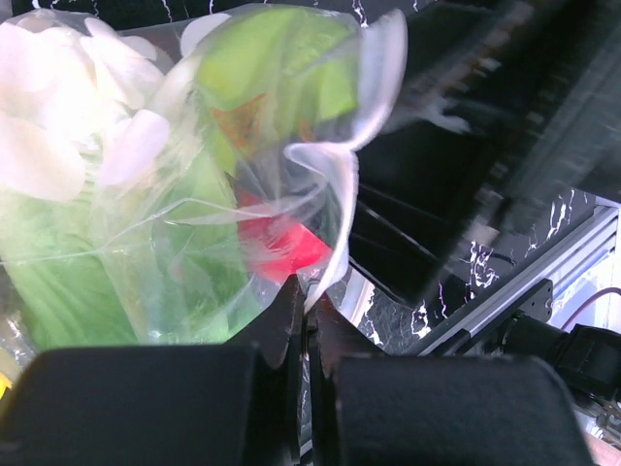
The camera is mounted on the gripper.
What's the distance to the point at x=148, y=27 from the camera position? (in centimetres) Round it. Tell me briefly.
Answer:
The distance from the camera to the point at x=148, y=27 is 21 centimetres.
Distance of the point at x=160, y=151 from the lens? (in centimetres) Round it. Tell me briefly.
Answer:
The camera sees the point at x=160, y=151 at a depth of 21 centimetres.
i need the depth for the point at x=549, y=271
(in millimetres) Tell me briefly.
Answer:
In camera coordinates, the point at x=549, y=271 has a depth of 533 millimetres.
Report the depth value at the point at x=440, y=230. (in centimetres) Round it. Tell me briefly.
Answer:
The point at x=440, y=230 lies at roughly 12 centimetres from the camera.
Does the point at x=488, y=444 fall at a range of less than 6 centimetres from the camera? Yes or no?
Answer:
Yes
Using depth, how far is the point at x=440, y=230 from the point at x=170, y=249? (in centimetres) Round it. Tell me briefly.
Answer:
The distance separating the point at x=440, y=230 and the point at x=170, y=249 is roughly 15 centimetres.
